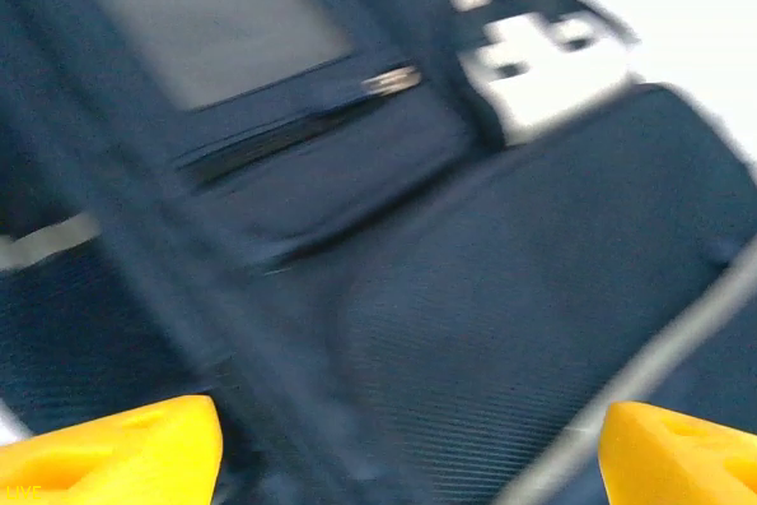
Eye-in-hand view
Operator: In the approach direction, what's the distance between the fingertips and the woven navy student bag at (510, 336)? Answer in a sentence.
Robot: Only counting the approach direction, the woven navy student bag at (510, 336) is forward of the fingertip plane by 0.084 metres.
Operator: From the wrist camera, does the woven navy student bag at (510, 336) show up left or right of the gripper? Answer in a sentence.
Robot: Relative to the end effector, the woven navy student bag at (510, 336) falls on the right.
